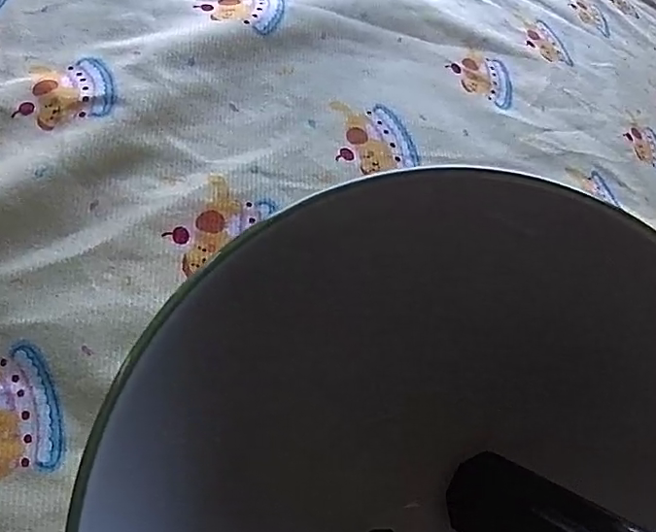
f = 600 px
Q1. Please tell me the depth of the spot at (x=14, y=440) as seen from the camera.
A. 8.7 cm
B. 5.4 cm
C. 13.9 cm
A1. C

Q2. depth of the spot at (x=96, y=339)
A. 15.9 cm
B. 63.9 cm
C. 31.8 cm
D. 128.4 cm
A2. A

Q3. What distance separates the spot at (x=481, y=137) from the camera?
A. 25.5 cm
B. 145.2 cm
C. 81.3 cm
D. 45.6 cm
A3. A

